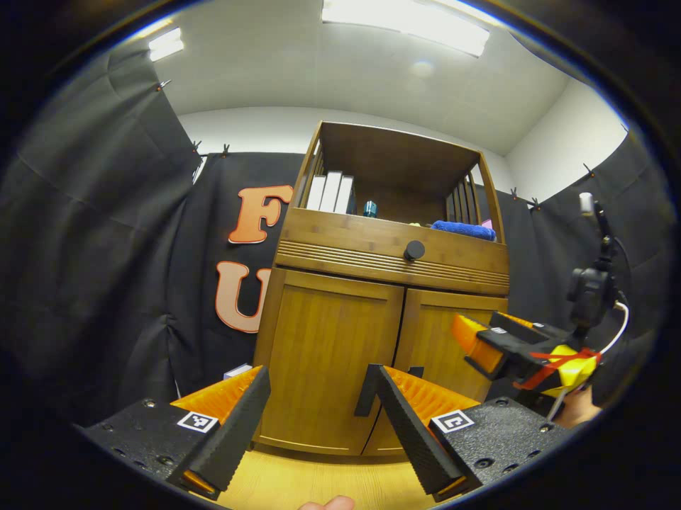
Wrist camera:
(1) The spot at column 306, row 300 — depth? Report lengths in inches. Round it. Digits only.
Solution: 17
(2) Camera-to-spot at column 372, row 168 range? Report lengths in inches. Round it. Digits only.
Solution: 35
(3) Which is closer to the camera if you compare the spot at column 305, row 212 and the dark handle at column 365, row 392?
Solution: dark handle at column 365, row 392
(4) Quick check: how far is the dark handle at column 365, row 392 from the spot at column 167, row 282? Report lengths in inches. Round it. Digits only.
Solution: 35
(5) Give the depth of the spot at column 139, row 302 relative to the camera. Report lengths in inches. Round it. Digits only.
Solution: 23
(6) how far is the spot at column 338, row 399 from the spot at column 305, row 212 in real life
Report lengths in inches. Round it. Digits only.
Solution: 19
